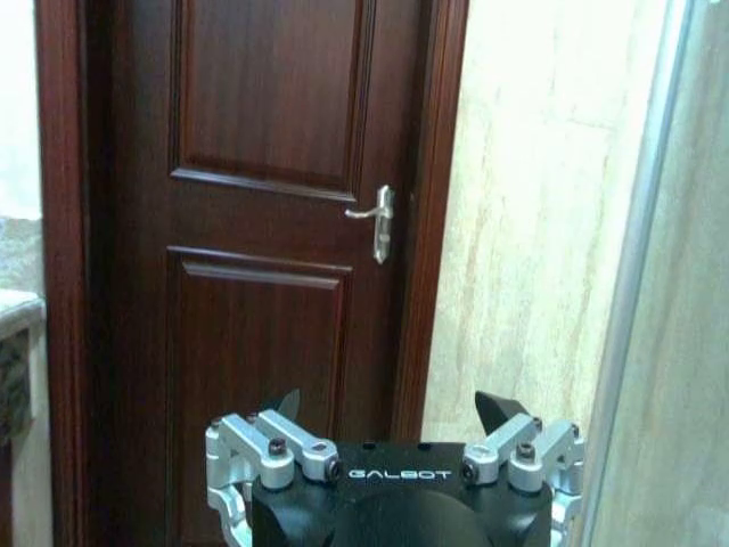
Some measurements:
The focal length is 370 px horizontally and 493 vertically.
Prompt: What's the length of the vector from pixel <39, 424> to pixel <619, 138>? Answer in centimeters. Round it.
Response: 148 cm

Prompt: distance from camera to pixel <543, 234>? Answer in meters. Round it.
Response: 0.95 m

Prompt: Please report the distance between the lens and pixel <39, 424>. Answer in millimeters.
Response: 827 mm

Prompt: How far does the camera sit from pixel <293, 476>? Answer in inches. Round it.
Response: 5 in

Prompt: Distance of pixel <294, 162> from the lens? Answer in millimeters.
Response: 918 mm

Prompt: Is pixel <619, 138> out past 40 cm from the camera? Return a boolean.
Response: true

